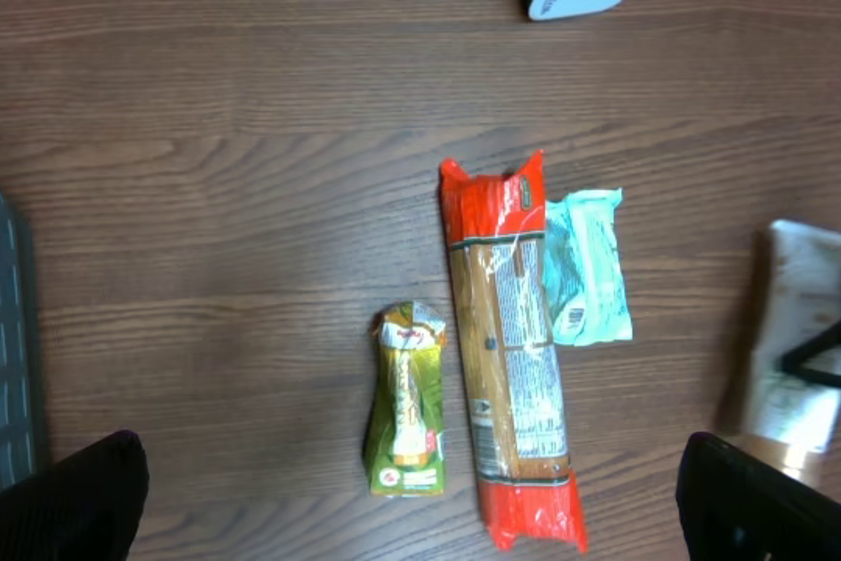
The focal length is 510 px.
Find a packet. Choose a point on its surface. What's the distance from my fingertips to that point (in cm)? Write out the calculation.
Where the fingertips would meet: pixel (398, 461), depth: about 9.5 cm
Packet: pixel (492, 204), depth: about 37.2 cm
Ahead = object depth - fingertip depth = 37.2 - 9.5 = 27.7 cm
Right of the fingertips: about 6.6 cm
Down from the fingertips: about -9.0 cm
Distance = sqrt(ahead^2 + right^2 + down^2) = sqrt(27.7^2 + 6.6^2 + (-9.0)^2) = 29.9 cm
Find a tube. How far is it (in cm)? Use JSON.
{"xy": [818, 256], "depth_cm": 41.2}
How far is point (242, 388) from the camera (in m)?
0.389
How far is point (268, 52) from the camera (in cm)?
40.0
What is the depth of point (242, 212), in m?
0.394
